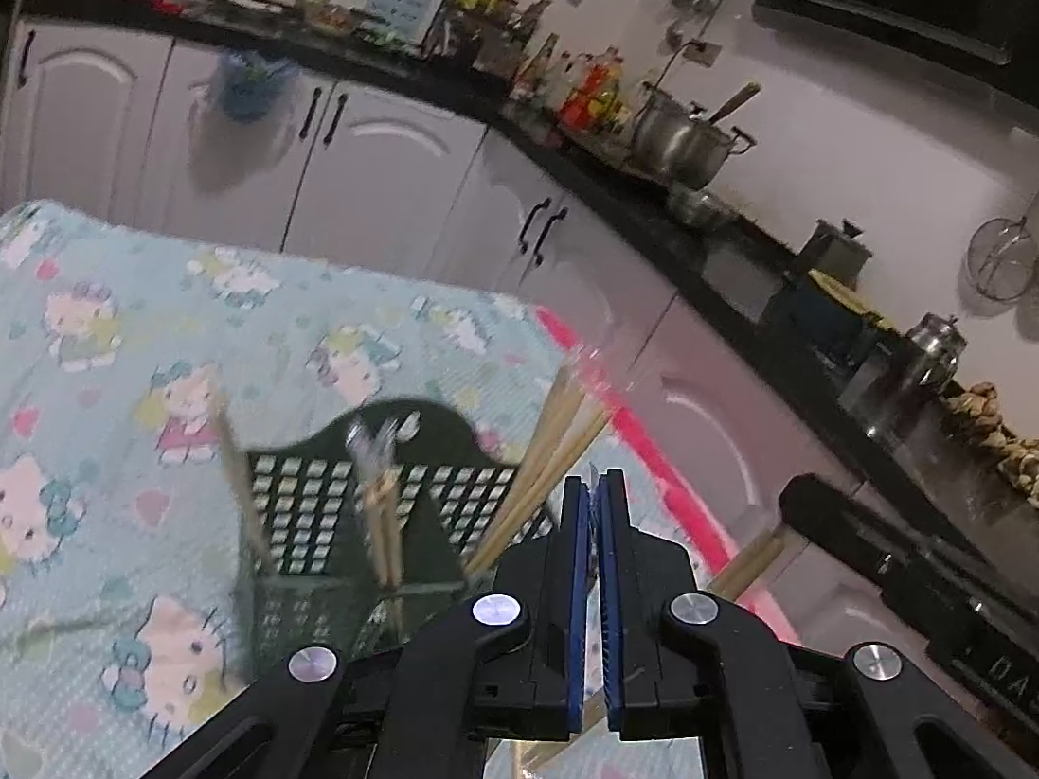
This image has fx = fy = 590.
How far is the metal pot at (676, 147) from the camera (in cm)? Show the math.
Physical span: about 21.3 cm
Edge pixels: (636, 122), (722, 165)
Span in pixels = sqrt((722 - 636)^2 + (165 - 122)^2) = 96 px
Distance = focal length * physical span / span in pixels = 590 * 21.3 / 96 = 130.9 cm
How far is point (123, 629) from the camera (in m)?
0.226
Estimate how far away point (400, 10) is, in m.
1.508
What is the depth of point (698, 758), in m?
0.342
